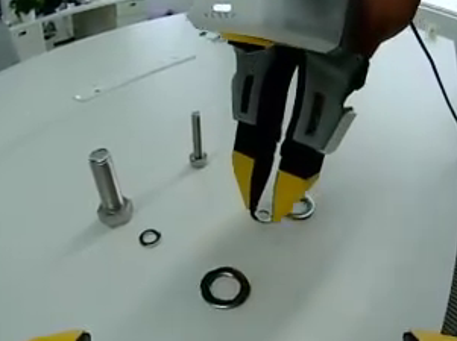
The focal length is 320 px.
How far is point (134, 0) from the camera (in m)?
2.612
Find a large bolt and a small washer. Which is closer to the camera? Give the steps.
Large bolt: at (114, 205), depth ≈ 26.7 cm
Small washer: at (217, 273), depth ≈ 23.6 cm
Comparison: 23.6 < 26.7
Closer to the camera: small washer
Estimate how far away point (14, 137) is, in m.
0.411
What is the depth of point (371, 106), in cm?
49.9
